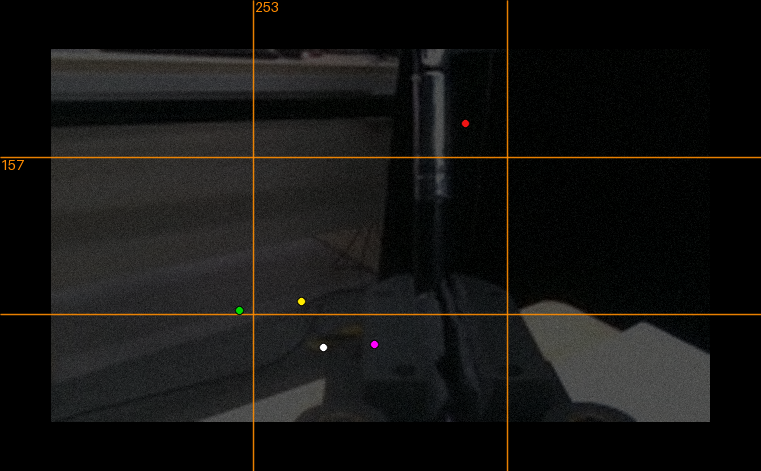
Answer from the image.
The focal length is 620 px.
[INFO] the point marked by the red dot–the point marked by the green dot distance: 91cm.
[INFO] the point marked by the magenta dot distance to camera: 8cm.
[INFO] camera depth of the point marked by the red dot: 137cm.
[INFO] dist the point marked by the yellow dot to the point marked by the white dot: 26cm.
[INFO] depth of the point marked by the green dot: 186cm.
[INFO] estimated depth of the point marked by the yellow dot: 200cm.
